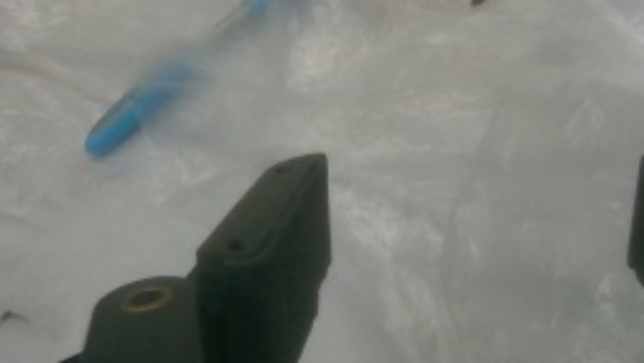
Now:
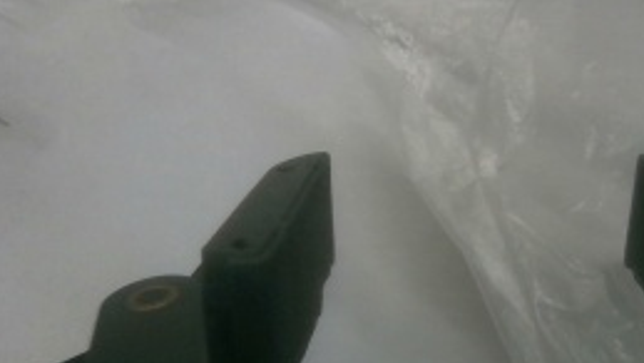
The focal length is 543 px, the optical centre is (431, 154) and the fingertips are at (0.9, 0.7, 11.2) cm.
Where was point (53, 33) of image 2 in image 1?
[71, 234]
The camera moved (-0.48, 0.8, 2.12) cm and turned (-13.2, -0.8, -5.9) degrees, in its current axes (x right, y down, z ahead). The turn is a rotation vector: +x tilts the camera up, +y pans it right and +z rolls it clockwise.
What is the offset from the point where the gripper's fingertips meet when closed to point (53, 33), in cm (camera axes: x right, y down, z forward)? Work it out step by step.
Match in image 1: (71, 234)
Lens distortion: small
With the camera's turn undone = (71, 234) rotated by (13.2, 0.8, 5.9) degrees = (82, 72)
Disparity in y = 72 - 33 = 39 px
Pixels from centre = 72 - 154 = -82 px
Depth = (focal length × move down - pixels from centre × move ahead) / disparity = (543 × 0.8 - (-82) × 2.12) / 39 = (434.4 - (-173.84)) / 39 = 608.24 / 39 = 15.6 cm
Right of the camera = (x - centre x) × depth / focal length = (53 - 431) × 15.6 / 543 = -10.9 cm
Down from the camera = (y - centre y) × depth / focal length = (33 - 154) × 15.6 / 543 = -3.5 cm
From the fingertips = (right, down, depth) - fingertips = (-10.9, -3.5, 15.6) - (0.9, 0.7, 11.2) = (-11.8, -4.2, 4.4) cm
Would closing now pinch that exact spot? no
